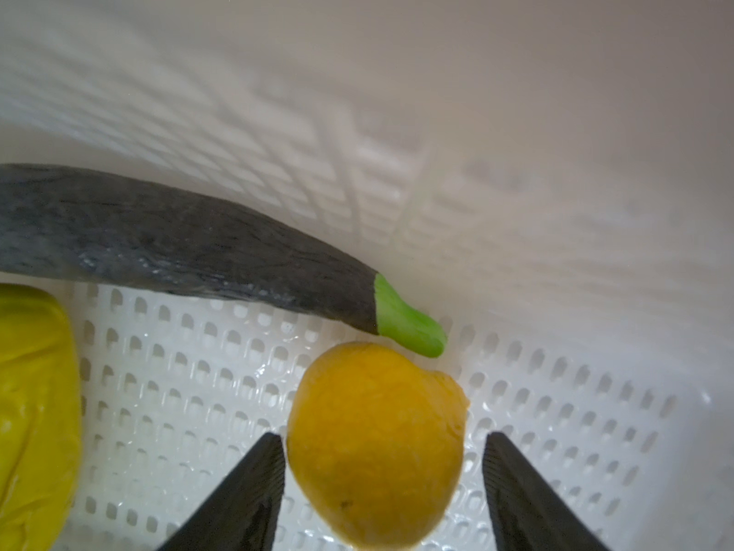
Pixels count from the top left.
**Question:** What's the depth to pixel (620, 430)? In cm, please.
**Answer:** Close to 11.7 cm.

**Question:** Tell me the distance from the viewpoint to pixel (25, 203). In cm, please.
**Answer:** Roughly 8.7 cm from the viewpoint.

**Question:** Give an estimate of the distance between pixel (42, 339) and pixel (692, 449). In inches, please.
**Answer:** About 9.3 in.

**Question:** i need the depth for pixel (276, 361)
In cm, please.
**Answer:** Roughly 12.5 cm from the viewpoint.

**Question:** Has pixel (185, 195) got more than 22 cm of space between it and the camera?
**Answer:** No

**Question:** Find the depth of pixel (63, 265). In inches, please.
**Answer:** I'd say 3.6 in.

